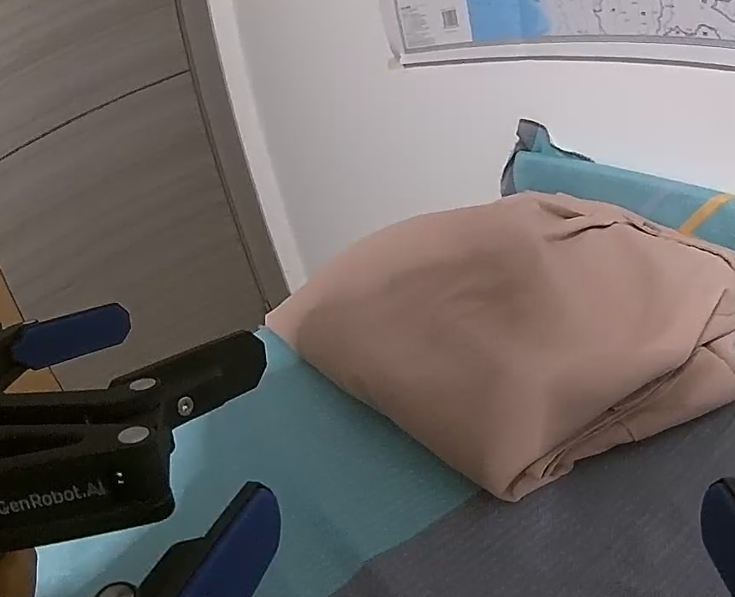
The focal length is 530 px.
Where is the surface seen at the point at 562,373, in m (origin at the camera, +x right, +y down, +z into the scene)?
(0.085, 0.033, 0.220)

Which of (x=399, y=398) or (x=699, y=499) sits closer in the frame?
(x=699, y=499)

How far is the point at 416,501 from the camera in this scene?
0.721ft

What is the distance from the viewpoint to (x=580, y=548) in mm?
171

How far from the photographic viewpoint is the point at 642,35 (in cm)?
35.3

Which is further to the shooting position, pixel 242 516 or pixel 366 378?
pixel 366 378

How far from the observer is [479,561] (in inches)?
7.17

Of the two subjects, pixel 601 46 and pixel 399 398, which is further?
pixel 601 46

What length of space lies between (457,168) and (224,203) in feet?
2.844

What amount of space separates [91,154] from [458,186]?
0.999 metres

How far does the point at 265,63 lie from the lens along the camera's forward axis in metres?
1.145

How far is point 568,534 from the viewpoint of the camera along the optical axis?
0.179 m

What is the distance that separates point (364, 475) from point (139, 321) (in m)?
1.278

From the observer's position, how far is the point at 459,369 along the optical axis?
245 mm

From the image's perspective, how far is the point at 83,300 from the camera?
1275mm

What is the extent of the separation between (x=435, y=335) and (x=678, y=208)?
254 millimetres

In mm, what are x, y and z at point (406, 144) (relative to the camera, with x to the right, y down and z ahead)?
(50, -228, 761)
